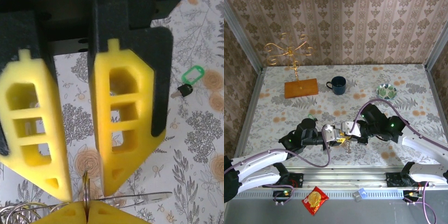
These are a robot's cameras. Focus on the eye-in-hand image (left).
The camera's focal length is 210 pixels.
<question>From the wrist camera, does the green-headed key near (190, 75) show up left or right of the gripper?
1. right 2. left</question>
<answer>1</answer>
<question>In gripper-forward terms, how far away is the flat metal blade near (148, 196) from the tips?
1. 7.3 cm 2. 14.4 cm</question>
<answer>2</answer>
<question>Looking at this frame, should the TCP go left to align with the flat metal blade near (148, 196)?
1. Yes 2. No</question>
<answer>2</answer>
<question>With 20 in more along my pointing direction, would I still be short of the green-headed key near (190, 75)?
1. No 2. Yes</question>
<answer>1</answer>
